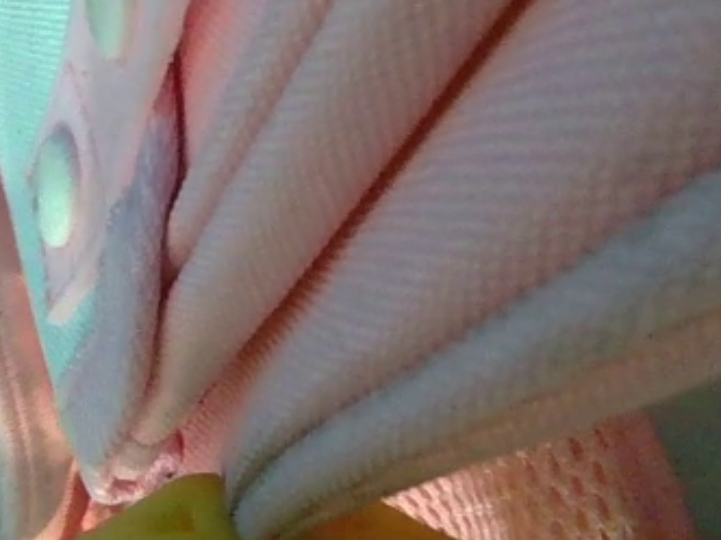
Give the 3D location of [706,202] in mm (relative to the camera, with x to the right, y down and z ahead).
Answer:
(18, -4, 47)

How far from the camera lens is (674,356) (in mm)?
51

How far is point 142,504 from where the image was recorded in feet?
0.274

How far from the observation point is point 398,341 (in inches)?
2.50

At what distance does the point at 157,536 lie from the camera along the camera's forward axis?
0.076 m

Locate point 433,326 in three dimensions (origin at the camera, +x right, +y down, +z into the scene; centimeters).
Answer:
(0.5, 0.4, 6.1)

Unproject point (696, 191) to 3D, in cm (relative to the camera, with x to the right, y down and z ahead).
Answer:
(1.8, -0.4, 4.7)

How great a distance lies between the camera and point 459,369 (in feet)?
0.195

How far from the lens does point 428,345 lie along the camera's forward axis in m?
0.062

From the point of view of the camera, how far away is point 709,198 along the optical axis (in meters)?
0.046

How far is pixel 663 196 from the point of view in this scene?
1.90 inches

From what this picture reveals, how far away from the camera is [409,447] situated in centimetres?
6.3
